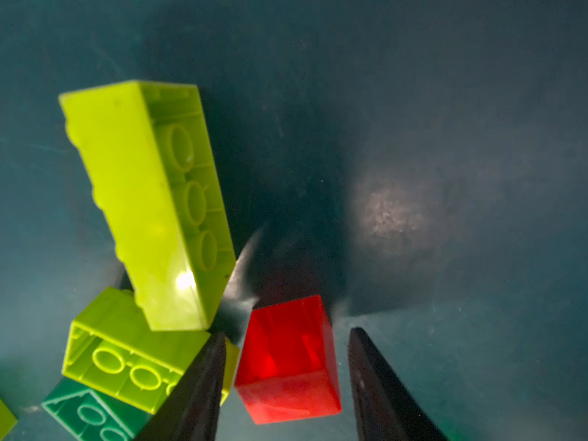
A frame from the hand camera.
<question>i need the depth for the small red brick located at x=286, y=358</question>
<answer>About 9 cm</answer>
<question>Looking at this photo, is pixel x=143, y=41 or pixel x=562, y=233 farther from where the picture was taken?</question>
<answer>Pixel x=562, y=233</answer>
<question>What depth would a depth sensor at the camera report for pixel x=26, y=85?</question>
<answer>About 8 cm</answer>
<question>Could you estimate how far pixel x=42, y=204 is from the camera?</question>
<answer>About 9 cm</answer>
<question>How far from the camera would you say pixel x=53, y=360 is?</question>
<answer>About 13 cm</answer>
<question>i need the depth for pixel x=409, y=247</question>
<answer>About 10 cm</answer>
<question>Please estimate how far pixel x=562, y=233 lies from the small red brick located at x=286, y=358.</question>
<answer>About 10 cm</answer>
